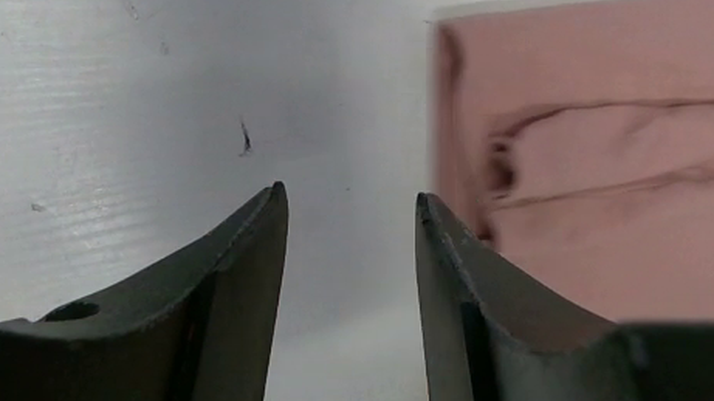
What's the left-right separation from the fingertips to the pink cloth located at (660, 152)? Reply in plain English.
Lining my fingers up with the pink cloth takes a sideways move of 129 millimeters to the right.

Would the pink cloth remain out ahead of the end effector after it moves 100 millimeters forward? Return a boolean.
false

